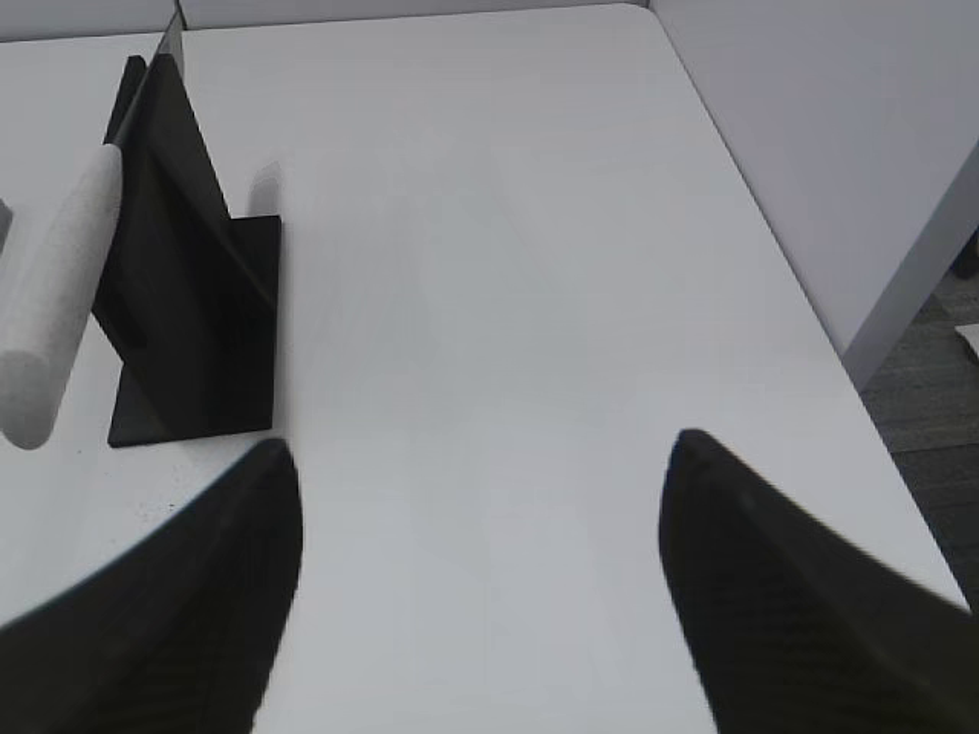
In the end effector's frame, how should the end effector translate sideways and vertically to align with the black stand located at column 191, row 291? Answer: Left 0.141 m, down 0.061 m
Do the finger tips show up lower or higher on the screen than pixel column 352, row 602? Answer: Higher
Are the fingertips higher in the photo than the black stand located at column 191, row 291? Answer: No
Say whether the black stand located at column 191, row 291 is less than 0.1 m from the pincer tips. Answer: No
